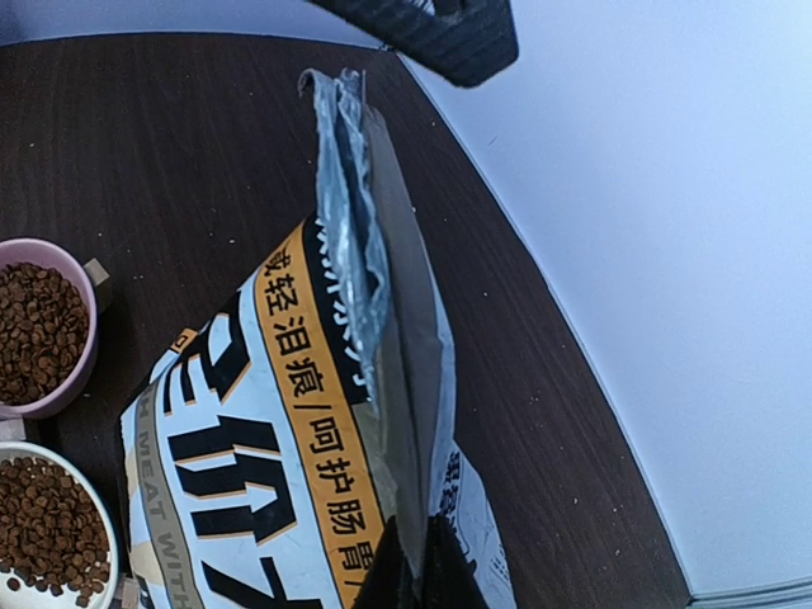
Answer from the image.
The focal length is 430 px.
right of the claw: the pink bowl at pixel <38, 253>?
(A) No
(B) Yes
(A)
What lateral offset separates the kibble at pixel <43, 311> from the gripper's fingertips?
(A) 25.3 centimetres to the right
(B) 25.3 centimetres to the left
(B)
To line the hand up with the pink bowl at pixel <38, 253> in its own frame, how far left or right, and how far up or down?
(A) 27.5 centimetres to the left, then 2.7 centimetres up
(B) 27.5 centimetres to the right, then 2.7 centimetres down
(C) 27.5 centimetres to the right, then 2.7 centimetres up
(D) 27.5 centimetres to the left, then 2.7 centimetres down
(A)
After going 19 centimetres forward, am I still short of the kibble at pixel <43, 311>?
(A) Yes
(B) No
(B)
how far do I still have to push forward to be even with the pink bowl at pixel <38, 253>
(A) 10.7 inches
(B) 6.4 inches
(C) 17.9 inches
(B)
